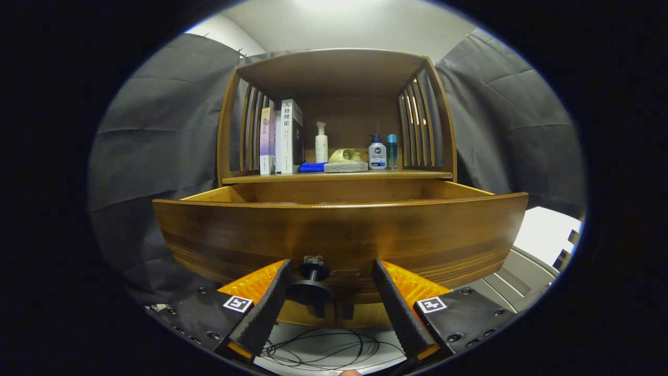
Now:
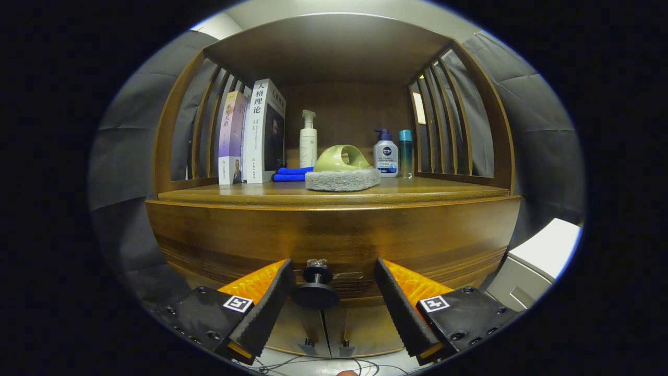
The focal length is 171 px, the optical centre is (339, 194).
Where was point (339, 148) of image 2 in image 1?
[342, 150]
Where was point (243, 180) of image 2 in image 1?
[277, 172]
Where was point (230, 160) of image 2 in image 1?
[269, 157]
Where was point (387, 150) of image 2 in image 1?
[378, 150]
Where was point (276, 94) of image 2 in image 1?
[297, 109]
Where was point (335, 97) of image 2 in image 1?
[340, 110]
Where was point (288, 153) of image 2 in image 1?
[306, 152]
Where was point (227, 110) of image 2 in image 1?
[264, 122]
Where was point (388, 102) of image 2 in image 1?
[381, 112]
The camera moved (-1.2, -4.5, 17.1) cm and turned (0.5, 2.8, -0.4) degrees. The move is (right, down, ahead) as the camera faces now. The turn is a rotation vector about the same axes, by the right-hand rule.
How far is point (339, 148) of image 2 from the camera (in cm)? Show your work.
In image 1: (342, 150)
Lens distortion: too large to triangulate
Estimated depth ≈ 19.5 cm
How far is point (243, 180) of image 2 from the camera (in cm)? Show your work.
In image 1: (277, 172)
Lens distortion: too large to triangulate
Estimated depth ≈ 33.5 cm
